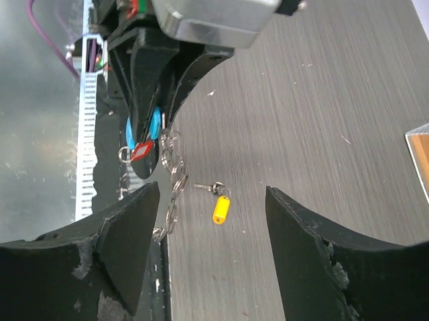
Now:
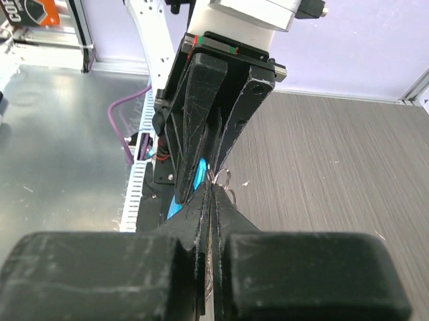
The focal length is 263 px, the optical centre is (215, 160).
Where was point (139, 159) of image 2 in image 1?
[88, 71]
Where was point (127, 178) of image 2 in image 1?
[76, 94]
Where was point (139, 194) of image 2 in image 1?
[94, 112]
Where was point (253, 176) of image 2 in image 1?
[220, 85]
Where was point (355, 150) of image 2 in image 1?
[330, 51]
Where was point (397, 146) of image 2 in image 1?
[375, 45]
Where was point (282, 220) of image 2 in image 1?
[250, 130]
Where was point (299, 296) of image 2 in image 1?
on the gripper
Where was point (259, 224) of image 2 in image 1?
[227, 136]
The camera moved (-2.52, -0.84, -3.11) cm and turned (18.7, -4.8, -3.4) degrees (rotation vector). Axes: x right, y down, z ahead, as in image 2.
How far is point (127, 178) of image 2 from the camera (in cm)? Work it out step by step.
Match in image 1: (76, 94)
Lens distortion: small
Without the rotation = (76, 94) rotated by (-18.7, 4.8, 3.4) degrees = (108, 175)
Disparity in x = 108 - 127 = -19 px
Pixels from centre = 108 - 215 = -107 px
Depth = (focal length * move right - pixels from centre * move ahead) / disparity = (263 * (-2.52) - (-107) * (-3.11)) / (-19) = (-662.76 - 332.77) / (-19) = -995.53 / (-19) = 52.4 cm
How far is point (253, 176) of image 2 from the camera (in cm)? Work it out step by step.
Match in image 1: (220, 85)
Lens distortion: small
Without the rotation = (220, 85) rotated by (-18.7, 4.8, 3.4) degrees = (244, 174)
Disparity in x = 244 - 253 = -9 px, too small to triangulate
Depth by eye ≈ 57.2 cm
